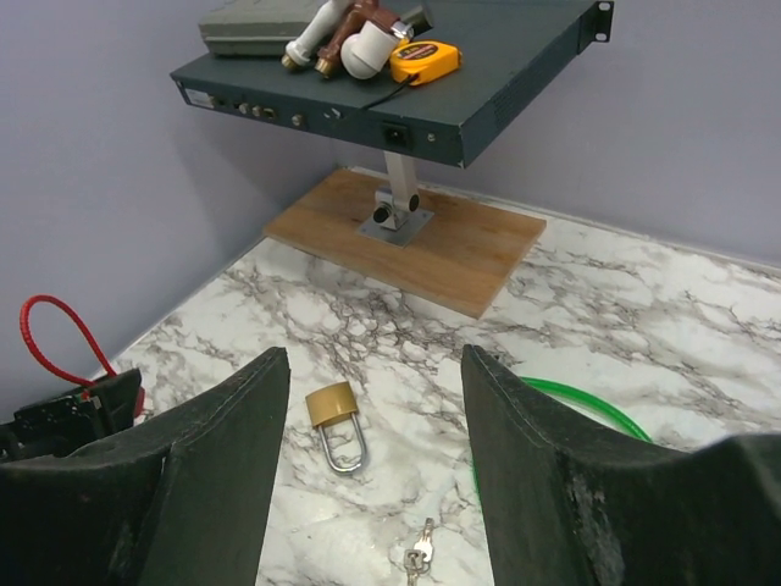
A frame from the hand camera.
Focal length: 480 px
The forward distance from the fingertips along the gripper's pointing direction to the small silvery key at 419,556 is 0.02 m.
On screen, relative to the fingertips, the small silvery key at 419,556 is lower.
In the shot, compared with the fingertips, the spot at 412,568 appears lower.
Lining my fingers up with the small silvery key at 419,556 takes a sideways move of 0.03 m right.
